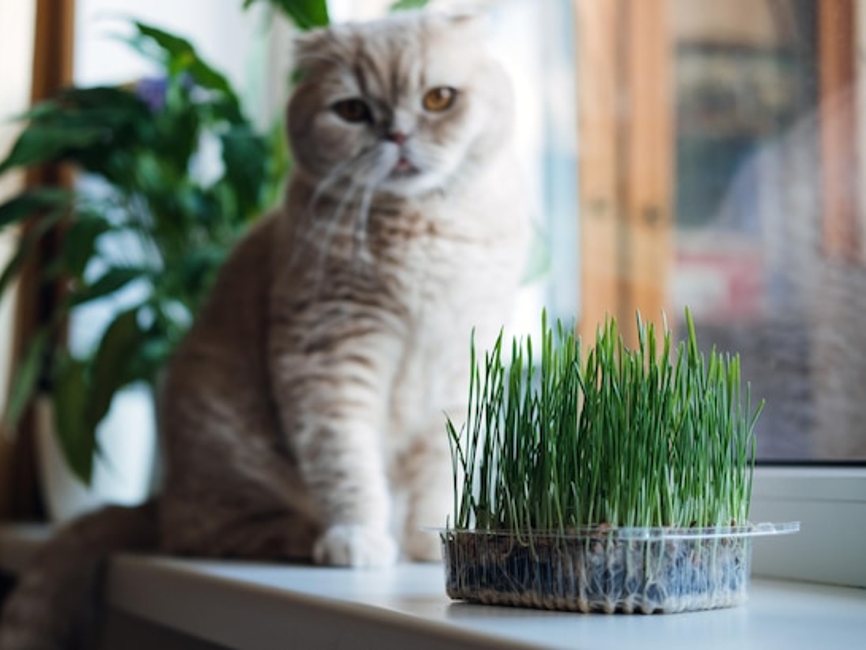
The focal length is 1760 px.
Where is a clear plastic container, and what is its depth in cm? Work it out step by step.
Pixel: (606, 566)
Endpoints: (447, 569), (796, 528)
Span in the image = √((796 - 447)² + (569 - 528)²) = 351 px
Physical span ≈ 12.8 cm
Depth = focal length × physical span / span in the image = 1760 × 12.8 / 351 = 64.2 cm
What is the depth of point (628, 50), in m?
0.998
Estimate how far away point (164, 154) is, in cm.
109.3
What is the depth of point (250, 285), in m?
0.933
